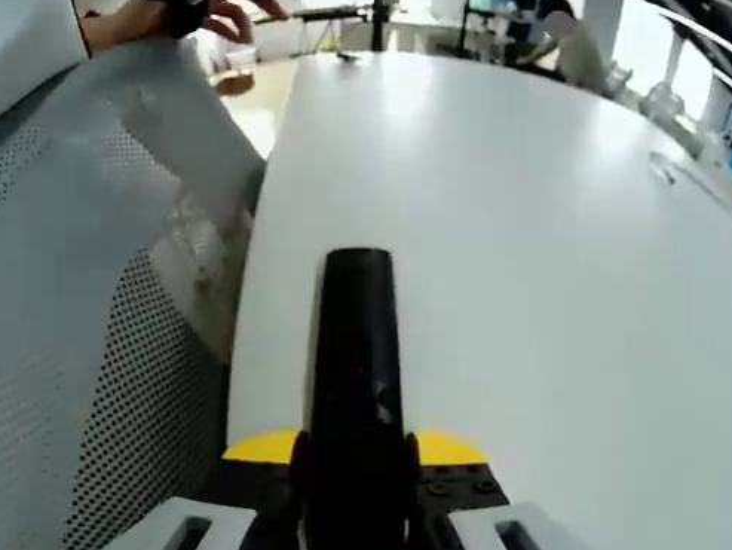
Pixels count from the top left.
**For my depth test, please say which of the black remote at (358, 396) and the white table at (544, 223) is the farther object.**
The white table sits farther back.

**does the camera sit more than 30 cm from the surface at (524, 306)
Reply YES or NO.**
NO

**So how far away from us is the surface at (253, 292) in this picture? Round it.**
I'd estimate 17 cm.

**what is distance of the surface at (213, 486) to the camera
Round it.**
About 6 cm from the camera.

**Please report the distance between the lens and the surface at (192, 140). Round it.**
The camera is 20 cm from the surface at (192, 140).

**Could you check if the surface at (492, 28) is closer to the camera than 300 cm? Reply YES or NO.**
YES

